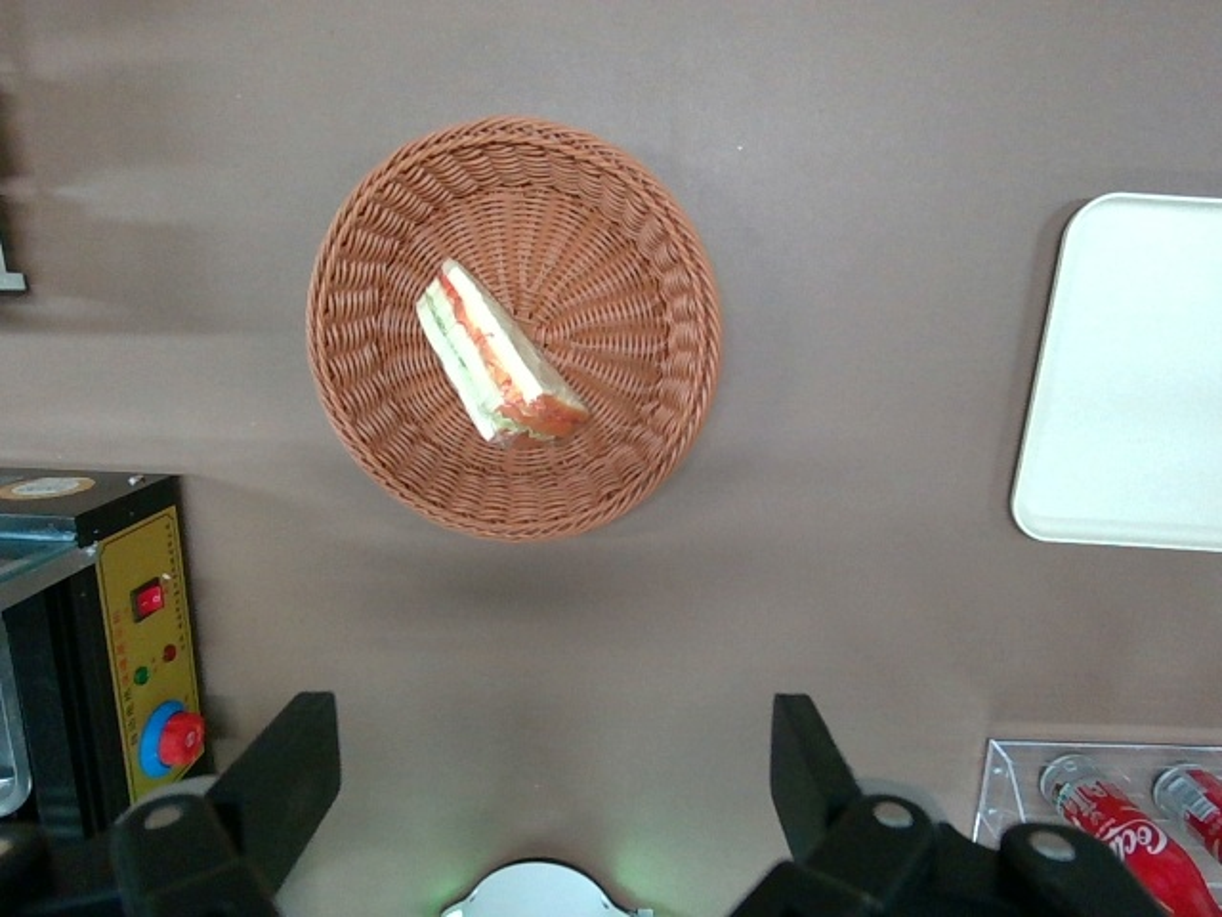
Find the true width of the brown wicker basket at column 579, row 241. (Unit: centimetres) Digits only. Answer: 28.8
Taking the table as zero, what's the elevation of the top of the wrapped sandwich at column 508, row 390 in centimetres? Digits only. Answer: 12.6
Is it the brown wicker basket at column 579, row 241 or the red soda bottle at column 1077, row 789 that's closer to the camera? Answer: brown wicker basket
